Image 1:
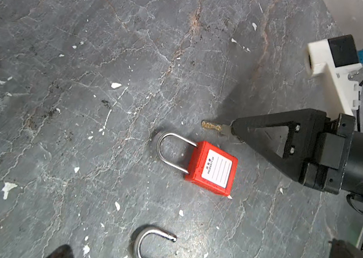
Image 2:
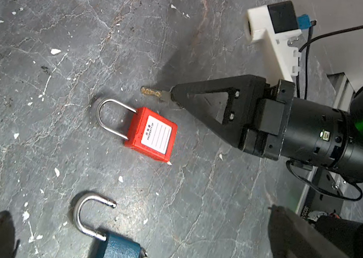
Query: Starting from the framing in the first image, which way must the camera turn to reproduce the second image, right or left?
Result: Right
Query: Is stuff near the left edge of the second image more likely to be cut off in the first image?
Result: No
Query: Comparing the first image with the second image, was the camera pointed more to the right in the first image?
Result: No
